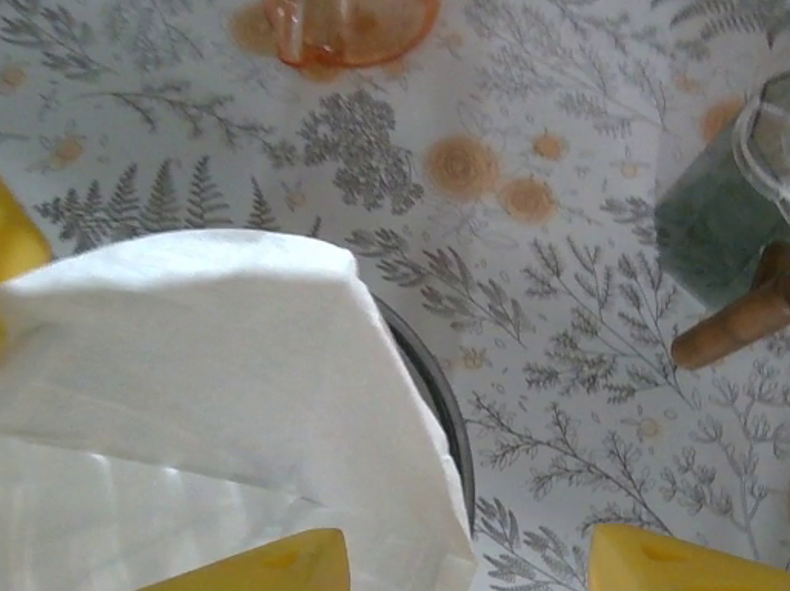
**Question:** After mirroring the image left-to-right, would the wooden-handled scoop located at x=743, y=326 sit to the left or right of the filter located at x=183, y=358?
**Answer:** left

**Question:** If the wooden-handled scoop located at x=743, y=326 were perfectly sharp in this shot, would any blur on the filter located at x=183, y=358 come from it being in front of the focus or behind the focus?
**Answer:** in front of the focus

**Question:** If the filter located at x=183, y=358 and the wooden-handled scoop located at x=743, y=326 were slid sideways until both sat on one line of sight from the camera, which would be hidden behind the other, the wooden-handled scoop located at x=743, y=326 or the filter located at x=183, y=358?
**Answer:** the wooden-handled scoop

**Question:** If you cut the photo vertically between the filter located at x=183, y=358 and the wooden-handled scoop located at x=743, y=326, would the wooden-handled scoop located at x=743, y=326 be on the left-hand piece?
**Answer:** no

